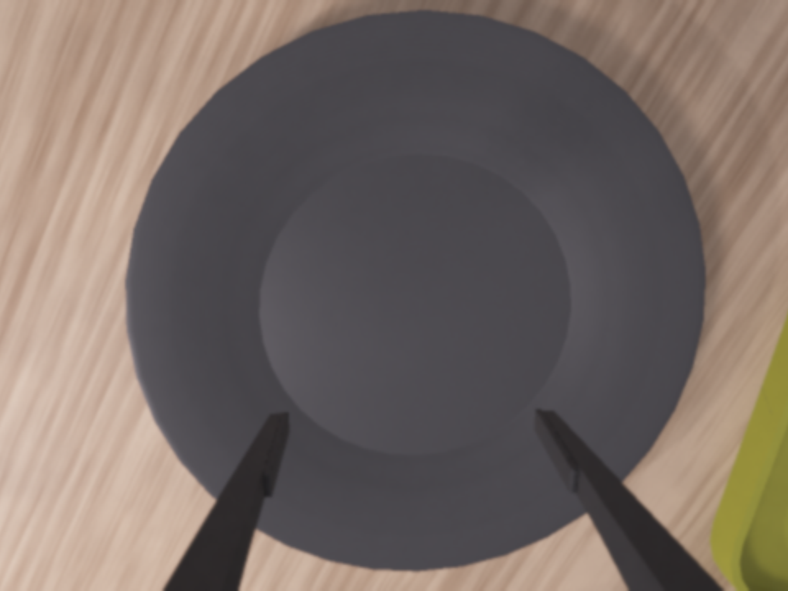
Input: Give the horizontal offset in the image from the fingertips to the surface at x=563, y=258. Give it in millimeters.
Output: 67 mm right, more or less.
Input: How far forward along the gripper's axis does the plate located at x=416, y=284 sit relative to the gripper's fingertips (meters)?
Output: Looks like 0.097 m.
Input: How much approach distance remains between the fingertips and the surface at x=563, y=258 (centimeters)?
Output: 9.8 cm in the pointing direction.
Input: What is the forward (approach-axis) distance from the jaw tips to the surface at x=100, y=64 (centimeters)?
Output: 9.9 cm in the pointing direction.
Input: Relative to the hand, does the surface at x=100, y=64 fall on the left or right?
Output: Hmm, left.
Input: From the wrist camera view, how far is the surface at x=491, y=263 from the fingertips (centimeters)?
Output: Looks like 10.6 cm.
